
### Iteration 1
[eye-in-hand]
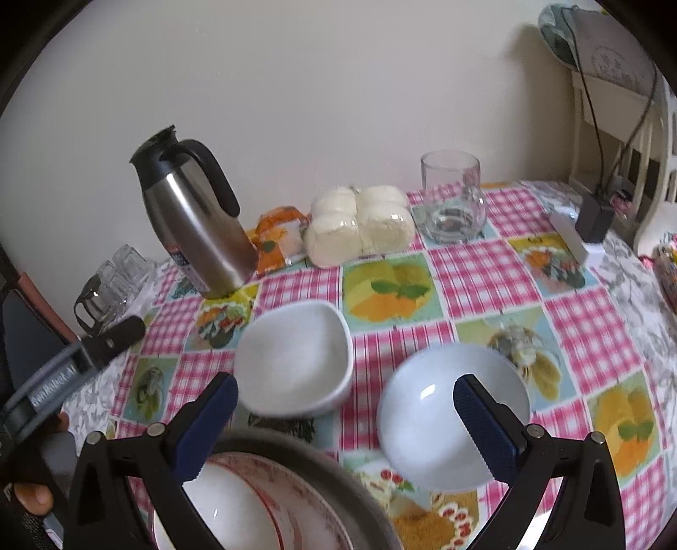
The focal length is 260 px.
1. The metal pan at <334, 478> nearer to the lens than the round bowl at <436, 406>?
yes
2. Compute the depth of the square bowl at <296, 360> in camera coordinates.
266 mm

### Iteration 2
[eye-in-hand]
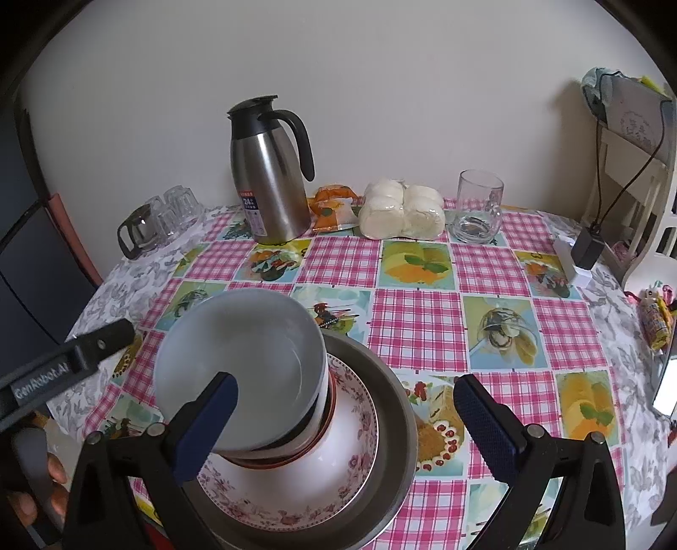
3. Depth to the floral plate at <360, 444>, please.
197 mm
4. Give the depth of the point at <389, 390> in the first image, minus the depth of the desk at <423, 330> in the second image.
-137 mm
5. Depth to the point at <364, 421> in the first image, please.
223 mm
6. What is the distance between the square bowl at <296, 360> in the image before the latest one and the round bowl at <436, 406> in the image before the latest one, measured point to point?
148 mm
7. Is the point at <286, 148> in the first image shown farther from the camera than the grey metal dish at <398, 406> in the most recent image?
yes
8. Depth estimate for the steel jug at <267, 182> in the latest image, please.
405 mm
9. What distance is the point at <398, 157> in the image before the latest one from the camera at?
435 mm
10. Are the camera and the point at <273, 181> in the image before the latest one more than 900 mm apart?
no
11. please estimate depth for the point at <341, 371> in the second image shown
237 mm
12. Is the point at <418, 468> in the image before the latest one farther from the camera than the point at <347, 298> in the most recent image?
no
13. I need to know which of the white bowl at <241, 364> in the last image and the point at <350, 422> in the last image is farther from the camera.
the point at <350, 422> in the last image
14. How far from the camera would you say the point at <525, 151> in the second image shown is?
427 mm
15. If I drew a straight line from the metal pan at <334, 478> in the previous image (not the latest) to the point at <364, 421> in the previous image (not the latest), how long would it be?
85 mm
